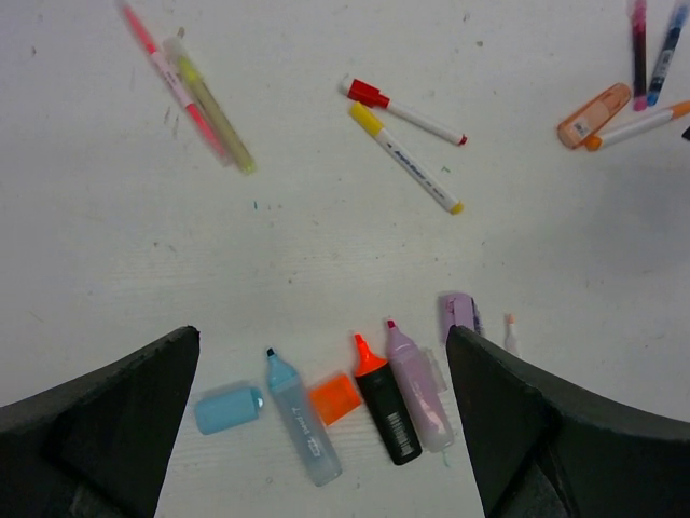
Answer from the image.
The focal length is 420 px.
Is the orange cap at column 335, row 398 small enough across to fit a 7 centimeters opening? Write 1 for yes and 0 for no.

1

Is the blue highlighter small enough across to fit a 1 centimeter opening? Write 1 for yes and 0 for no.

0

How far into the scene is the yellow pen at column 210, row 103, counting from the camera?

31.8 centimeters

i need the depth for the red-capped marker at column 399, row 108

34.4 centimeters

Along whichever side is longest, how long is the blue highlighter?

10.3 centimeters

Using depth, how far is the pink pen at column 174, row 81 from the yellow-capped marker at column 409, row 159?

19.1 centimeters

